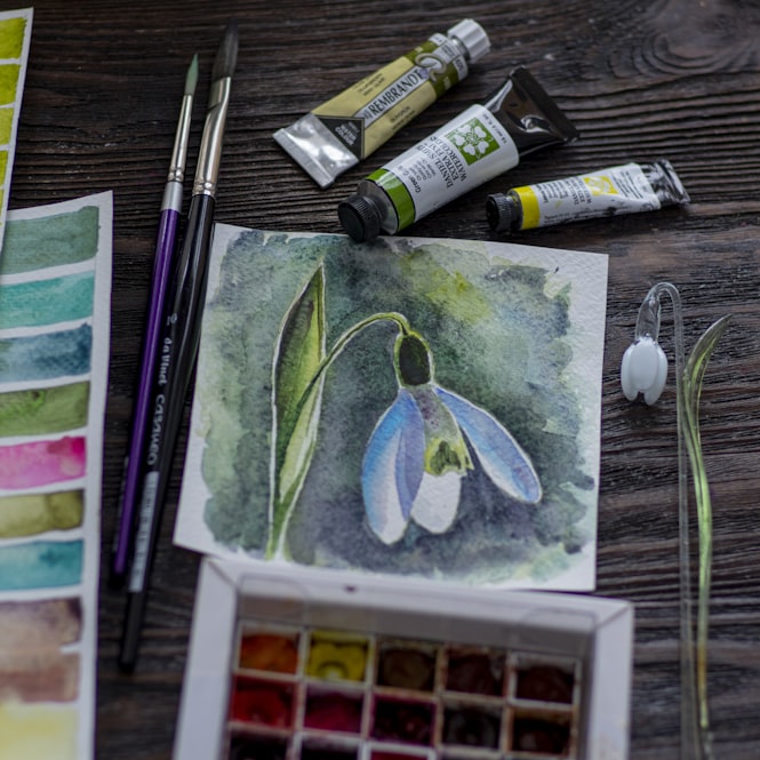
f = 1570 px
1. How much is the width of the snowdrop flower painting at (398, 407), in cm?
13.6
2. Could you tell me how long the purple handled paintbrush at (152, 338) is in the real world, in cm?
17.8
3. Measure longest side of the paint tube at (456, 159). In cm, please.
8.8
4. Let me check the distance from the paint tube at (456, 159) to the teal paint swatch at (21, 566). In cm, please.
20.8
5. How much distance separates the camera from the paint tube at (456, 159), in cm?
56.4
